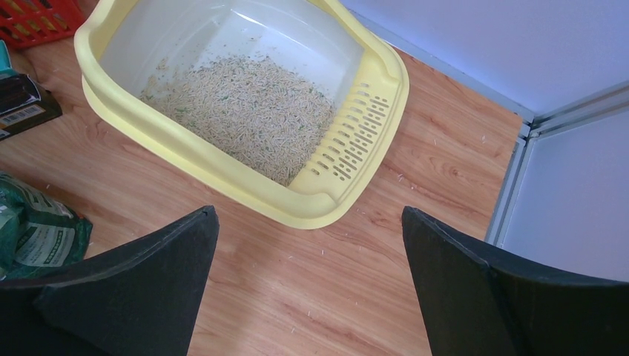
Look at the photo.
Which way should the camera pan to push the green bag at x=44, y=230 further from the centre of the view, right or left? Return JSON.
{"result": "right"}
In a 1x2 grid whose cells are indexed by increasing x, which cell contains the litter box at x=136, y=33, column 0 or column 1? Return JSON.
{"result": "column 0"}
